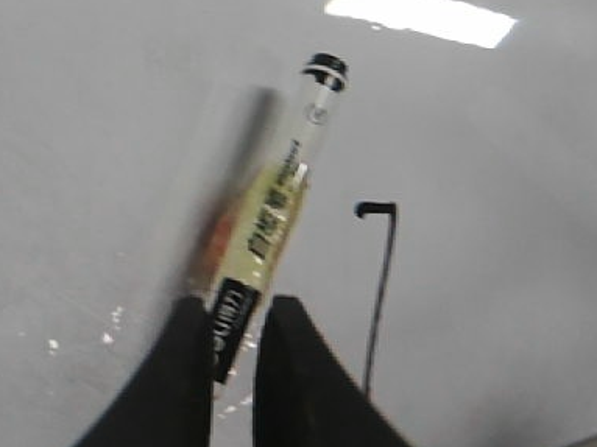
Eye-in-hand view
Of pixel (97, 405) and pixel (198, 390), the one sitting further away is pixel (97, 405).
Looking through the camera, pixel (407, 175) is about 32.4cm away.
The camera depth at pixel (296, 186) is 26.1cm.
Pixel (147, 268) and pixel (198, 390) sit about 16.2cm from each other.
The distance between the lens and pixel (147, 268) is 24.5cm.
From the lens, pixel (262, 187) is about 25.9cm away.
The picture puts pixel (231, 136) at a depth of 26.4cm.
